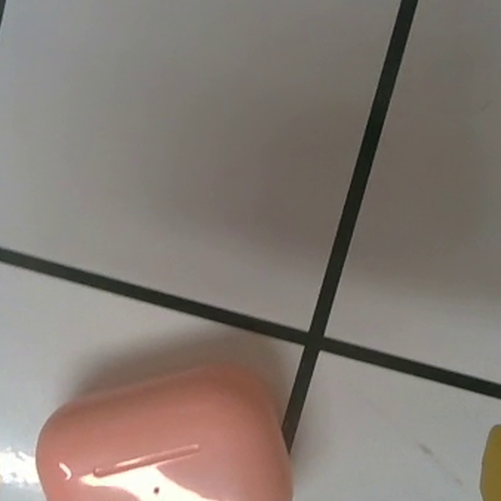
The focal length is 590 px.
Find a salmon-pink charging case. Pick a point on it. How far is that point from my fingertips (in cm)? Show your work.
Where the fingertips would meet: pixel (236, 459), depth ≈ 9.3 cm
Salmon-pink charging case: pixel (162, 470), depth ≈ 13.7 cm
Ahead = object depth − fingertip depth = 13.7 − 9.3 = 4.4 cm
Right of the fingertips ≈ -1.6 cm
Down from the fingertips ≈ 1.9 cm
Total distance = √(ahead² + right² + down²) = √(4.4² + (-1.6)² + 1.9²) = 5.1 cm
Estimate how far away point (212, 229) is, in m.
0.15
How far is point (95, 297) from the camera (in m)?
0.15
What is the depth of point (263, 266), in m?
0.15
